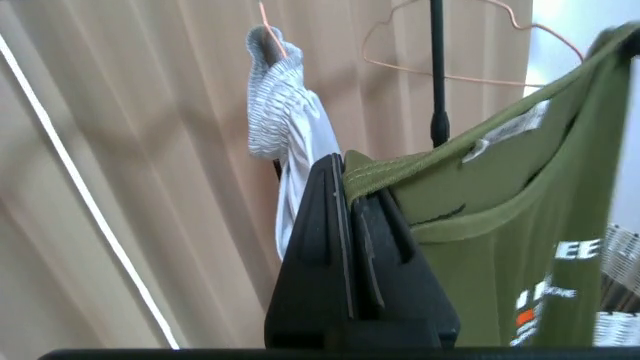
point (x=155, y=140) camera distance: 55 cm
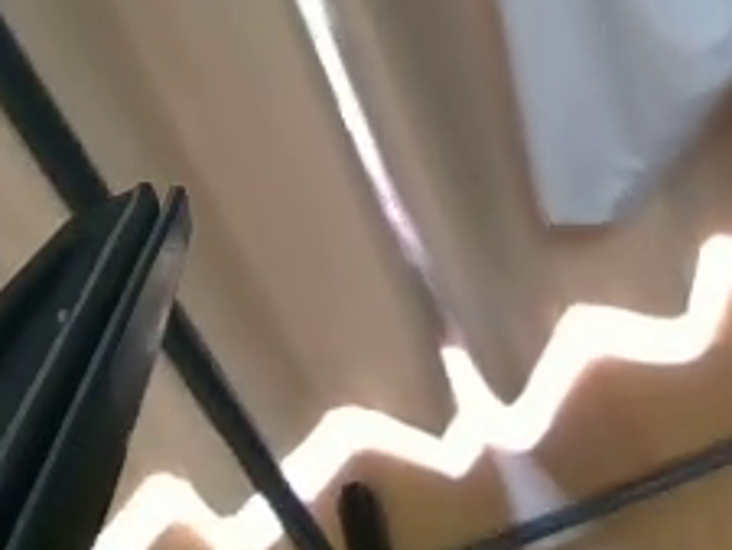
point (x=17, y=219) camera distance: 74 cm
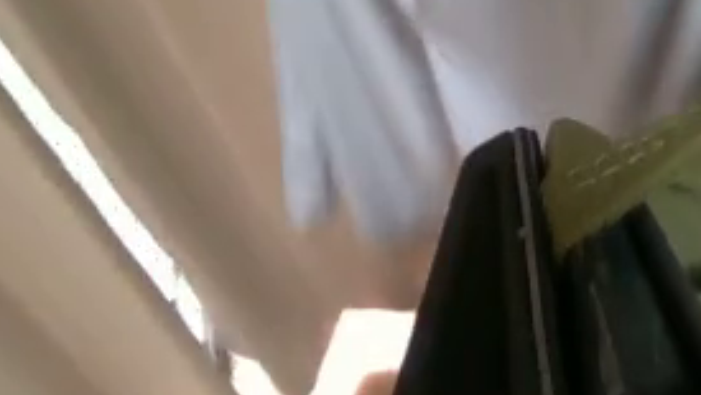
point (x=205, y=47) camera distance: 65 cm
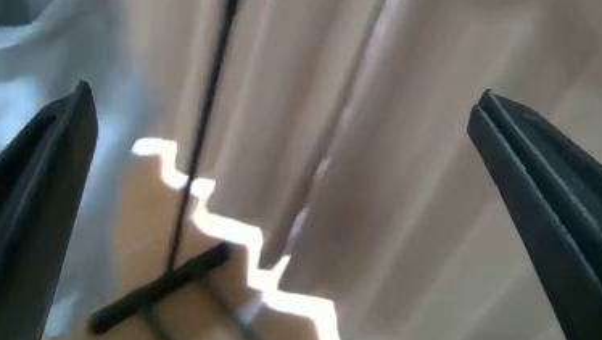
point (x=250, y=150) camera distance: 104 cm
